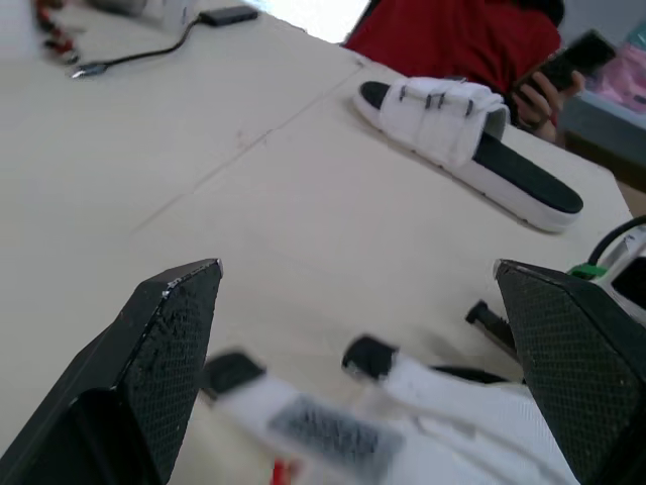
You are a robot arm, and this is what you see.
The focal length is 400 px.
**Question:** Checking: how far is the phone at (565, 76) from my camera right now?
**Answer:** 69.9 cm

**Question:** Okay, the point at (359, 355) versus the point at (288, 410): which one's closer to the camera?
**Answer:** The point at (288, 410)

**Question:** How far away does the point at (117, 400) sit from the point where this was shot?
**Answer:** 5.7 cm

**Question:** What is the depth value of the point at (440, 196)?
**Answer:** 36.2 cm

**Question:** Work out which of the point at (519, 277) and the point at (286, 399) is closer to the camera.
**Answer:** The point at (519, 277)

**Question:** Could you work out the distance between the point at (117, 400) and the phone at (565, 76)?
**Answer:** 85.1 cm

